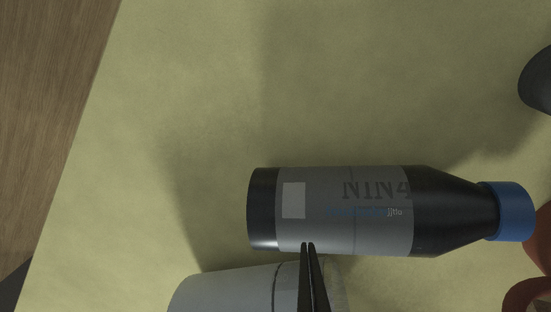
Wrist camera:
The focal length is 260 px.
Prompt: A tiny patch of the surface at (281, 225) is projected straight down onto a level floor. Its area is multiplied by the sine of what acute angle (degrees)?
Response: 73°.

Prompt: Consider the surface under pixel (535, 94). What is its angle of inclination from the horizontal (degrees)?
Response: 90°.

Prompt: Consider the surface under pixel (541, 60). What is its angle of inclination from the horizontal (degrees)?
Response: 90°.

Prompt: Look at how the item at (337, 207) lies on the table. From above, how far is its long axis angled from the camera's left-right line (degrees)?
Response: 6°.

